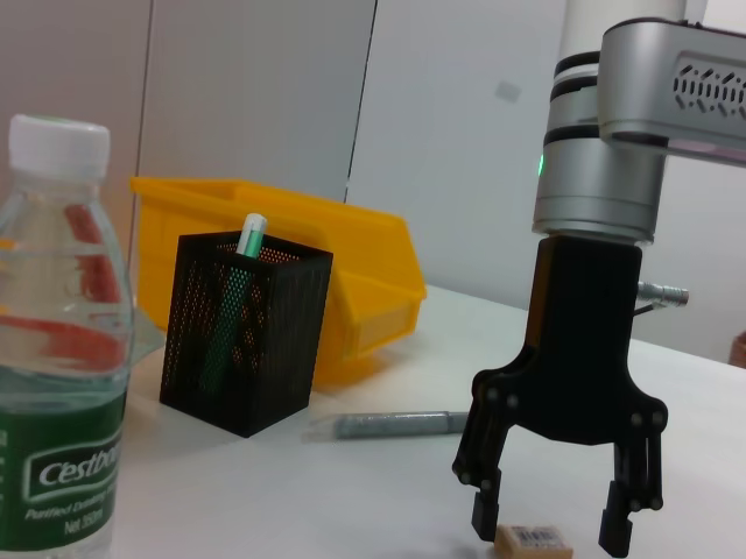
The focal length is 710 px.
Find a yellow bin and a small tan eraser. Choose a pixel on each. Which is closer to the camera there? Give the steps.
Yellow bin: at (350, 256), depth ≈ 63.2 cm
Small tan eraser: at (533, 540), depth ≈ 34.3 cm
Comparison: 34.3 < 63.2
Closer to the camera: small tan eraser
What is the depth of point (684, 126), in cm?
28.6
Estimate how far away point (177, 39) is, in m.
0.668
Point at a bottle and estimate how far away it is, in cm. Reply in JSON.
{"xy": [57, 383], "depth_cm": 23.7}
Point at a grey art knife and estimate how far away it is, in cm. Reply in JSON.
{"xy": [391, 427], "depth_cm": 46.0}
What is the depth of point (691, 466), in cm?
50.8
